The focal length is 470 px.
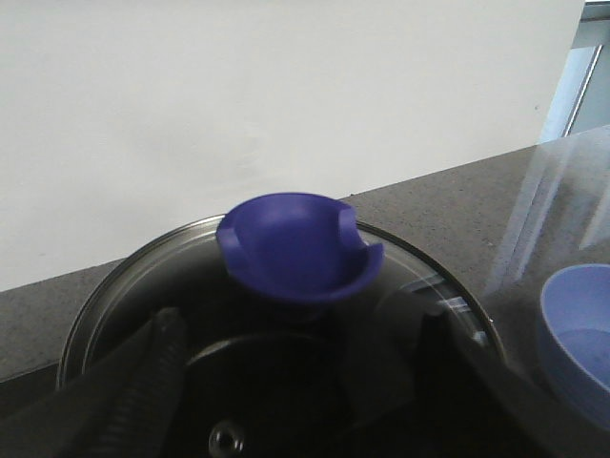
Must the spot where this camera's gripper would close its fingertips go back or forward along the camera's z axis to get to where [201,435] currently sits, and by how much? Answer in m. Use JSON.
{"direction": "forward", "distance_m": 0.029}

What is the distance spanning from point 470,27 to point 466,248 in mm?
242

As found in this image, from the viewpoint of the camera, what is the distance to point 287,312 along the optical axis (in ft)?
0.52

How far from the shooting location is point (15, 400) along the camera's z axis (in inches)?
12.48

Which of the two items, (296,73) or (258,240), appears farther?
(296,73)

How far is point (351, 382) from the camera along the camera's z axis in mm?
166

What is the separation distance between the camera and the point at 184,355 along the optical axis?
0.11m

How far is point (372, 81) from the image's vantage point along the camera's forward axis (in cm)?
48.7

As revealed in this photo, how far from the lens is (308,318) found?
0.554 feet

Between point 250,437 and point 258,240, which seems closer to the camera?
point 250,437

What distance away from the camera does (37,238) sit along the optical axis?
15.38 inches

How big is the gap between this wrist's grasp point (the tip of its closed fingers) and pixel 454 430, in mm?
39

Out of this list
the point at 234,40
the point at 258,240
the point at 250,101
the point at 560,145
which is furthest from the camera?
the point at 560,145

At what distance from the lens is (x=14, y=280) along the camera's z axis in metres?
0.40

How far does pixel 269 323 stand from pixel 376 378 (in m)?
0.04

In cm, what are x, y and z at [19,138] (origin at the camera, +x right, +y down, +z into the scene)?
(-20.7, -5.1, 34.3)

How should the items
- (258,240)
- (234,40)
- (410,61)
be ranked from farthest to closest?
(410,61)
(234,40)
(258,240)

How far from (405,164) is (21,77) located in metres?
0.41

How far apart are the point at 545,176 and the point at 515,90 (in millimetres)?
121

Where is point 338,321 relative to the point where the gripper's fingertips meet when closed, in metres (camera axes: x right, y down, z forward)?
(0.014, 0.011, 0.070)

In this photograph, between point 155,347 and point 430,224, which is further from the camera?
point 430,224

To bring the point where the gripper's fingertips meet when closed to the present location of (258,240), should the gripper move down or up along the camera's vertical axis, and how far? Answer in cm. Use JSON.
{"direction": "up", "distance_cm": 2.2}

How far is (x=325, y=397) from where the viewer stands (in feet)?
0.52

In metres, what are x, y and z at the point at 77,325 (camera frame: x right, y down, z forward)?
(-0.090, 0.046, 0.188)

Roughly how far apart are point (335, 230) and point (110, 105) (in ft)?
0.86

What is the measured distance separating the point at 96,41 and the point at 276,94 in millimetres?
158

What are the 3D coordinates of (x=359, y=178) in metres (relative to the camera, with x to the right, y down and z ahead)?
(0.064, -0.037, 0.558)
